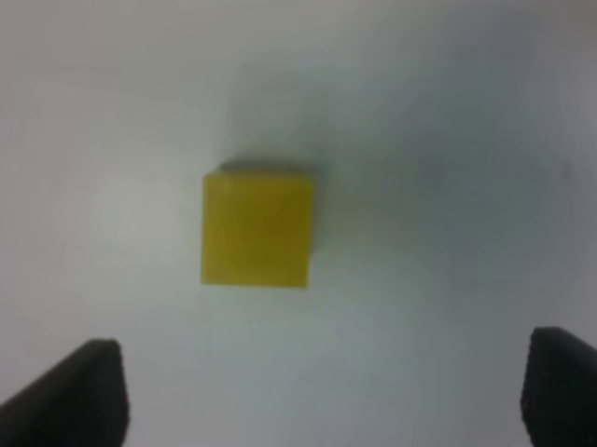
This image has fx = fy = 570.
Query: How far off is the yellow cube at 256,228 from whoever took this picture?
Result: The distance from the camera to the yellow cube at 256,228 comes out to 8.2 inches.
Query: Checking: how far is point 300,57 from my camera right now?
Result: Point 300,57 sits 9.3 inches from the camera.
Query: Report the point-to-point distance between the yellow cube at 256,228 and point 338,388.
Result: Taking depth into account, the yellow cube at 256,228 and point 338,388 are 3.7 inches apart.
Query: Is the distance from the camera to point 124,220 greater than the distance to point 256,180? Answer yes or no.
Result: Yes.
